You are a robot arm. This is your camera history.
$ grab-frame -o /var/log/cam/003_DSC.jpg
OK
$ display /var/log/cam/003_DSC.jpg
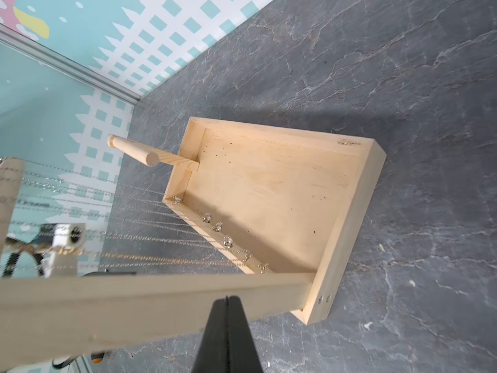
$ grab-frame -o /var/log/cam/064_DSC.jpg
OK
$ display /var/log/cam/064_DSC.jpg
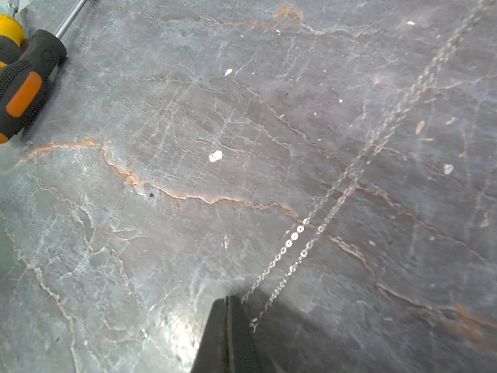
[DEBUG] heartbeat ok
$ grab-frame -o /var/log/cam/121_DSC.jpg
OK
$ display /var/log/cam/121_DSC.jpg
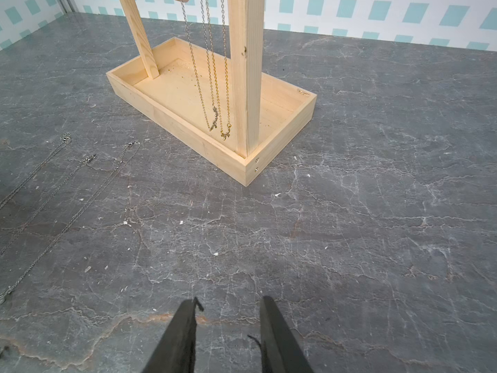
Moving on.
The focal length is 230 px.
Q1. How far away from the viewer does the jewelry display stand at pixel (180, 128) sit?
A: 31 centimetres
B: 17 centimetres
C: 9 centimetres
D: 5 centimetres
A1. A: 31 centimetres

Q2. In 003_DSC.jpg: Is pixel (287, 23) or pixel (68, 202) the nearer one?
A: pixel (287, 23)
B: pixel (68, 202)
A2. A: pixel (287, 23)

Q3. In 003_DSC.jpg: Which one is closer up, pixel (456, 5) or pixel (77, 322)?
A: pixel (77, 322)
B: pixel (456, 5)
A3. A: pixel (77, 322)

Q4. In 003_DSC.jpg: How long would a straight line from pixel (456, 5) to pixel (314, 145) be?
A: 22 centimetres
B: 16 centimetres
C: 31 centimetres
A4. B: 16 centimetres

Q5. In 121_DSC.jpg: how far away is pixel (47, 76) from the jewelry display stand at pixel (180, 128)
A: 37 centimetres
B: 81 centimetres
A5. A: 37 centimetres

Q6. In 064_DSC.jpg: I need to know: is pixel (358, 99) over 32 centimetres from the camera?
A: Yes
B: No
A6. B: No

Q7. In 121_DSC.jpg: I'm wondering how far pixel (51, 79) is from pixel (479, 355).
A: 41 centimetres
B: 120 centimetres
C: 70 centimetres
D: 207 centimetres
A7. C: 70 centimetres

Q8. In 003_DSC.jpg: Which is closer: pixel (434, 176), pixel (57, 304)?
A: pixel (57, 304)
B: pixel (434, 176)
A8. A: pixel (57, 304)

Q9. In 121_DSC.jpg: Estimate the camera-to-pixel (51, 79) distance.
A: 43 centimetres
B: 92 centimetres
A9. A: 43 centimetres

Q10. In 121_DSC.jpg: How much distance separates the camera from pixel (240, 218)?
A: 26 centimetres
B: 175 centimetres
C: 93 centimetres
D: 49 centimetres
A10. A: 26 centimetres

